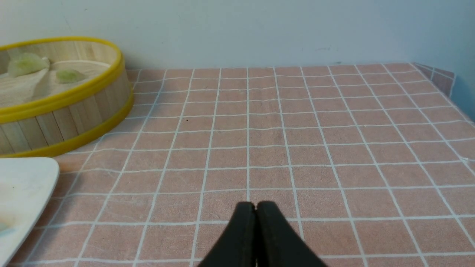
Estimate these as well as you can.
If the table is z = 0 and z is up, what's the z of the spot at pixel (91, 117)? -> Its height is 2.8 cm.
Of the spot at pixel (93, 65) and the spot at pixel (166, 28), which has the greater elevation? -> The spot at pixel (166, 28) is higher.
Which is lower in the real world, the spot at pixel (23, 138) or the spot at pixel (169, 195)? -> The spot at pixel (169, 195) is lower.
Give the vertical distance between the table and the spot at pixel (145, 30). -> It's 7.2 cm up.
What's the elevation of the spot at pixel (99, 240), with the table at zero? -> It's 0.0 cm up.
